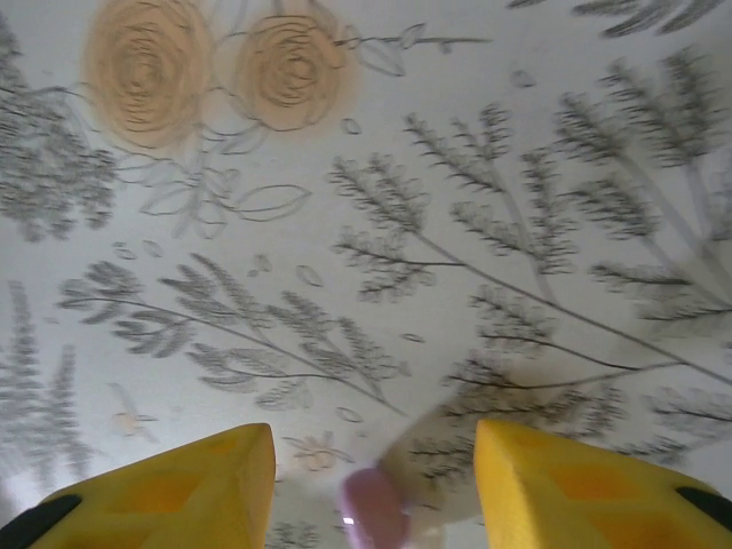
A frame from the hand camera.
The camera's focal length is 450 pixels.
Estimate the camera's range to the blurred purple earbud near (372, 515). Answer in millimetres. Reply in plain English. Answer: Measured from the camera, the blurred purple earbud near (372, 515) is 108 millimetres away.
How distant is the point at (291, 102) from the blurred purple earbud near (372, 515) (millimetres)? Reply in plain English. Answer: Taking depth into account, the blurred purple earbud near (372, 515) and the point at (291, 102) are 101 millimetres apart.
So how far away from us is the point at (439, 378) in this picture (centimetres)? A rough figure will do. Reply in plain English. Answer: The estimated depth of the point at (439, 378) from the camera is 11 centimetres.
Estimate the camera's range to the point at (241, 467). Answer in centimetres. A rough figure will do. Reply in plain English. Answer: From the viewpoint of this photo, the point at (241, 467) is 7 centimetres away.
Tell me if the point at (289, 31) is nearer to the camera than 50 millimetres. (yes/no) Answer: no
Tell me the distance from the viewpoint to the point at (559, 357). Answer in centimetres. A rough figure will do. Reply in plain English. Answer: The estimated depth of the point at (559, 357) from the camera is 10 centimetres.
